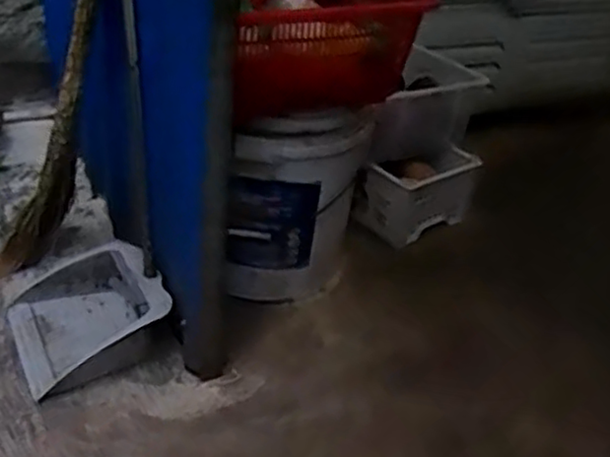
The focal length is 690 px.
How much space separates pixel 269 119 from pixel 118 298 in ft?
1.574

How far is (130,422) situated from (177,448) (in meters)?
0.091

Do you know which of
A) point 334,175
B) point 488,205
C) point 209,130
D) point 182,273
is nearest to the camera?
point 209,130

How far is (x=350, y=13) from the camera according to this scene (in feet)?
3.362

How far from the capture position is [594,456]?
1.166m

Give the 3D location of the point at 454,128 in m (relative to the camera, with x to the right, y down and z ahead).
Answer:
(0.372, -0.248, 1.708)

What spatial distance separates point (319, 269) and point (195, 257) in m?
0.352

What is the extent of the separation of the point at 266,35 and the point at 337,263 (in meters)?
0.584

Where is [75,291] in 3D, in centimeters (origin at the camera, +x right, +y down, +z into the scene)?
(-43.5, 11.9, 130.9)

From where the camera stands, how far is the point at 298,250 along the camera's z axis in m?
1.317

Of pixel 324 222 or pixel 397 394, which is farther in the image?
pixel 324 222

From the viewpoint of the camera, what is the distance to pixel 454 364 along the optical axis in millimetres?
1211

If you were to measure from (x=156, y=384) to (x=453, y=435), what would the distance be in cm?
49.7

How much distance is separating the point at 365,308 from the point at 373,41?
520 mm

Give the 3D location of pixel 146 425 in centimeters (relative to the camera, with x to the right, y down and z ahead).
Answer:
(-25.1, 31.3, 109.4)

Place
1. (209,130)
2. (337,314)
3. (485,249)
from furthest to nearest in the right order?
(485,249) → (337,314) → (209,130)

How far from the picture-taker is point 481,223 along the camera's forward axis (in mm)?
1846

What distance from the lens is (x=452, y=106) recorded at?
165.8 cm

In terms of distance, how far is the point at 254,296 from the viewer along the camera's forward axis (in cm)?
134.7

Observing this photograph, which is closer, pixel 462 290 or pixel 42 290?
pixel 42 290

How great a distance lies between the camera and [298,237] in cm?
129.5

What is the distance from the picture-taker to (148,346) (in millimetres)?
1188

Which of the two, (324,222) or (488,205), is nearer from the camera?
(324,222)
